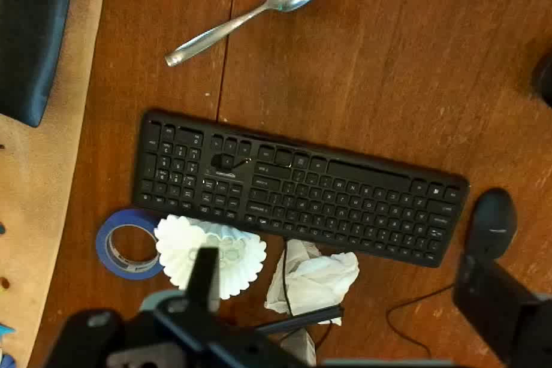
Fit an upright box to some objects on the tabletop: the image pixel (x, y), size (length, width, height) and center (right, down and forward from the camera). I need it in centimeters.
- black keyboard: [242, 179], [44.4, 13.8, 2.4], [2.9, 0.9, 61.1] cm

